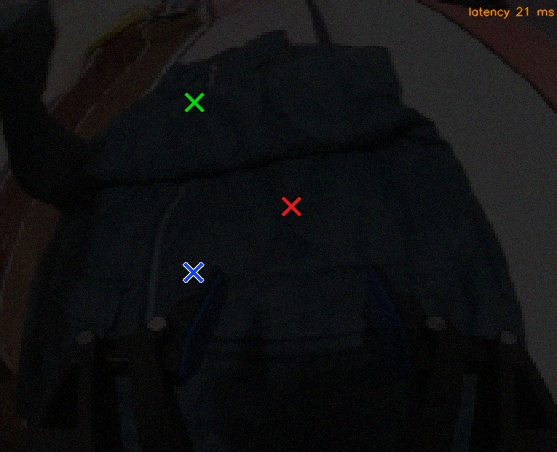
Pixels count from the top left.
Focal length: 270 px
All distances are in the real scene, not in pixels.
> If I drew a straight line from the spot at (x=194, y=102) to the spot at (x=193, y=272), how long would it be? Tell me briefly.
It comes to 24.3 cm.
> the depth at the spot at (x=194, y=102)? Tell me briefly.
About 33.0 cm.
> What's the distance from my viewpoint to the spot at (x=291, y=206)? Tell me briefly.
Around 22.2 cm.
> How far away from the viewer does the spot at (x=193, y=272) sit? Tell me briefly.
Roughly 20.7 cm.
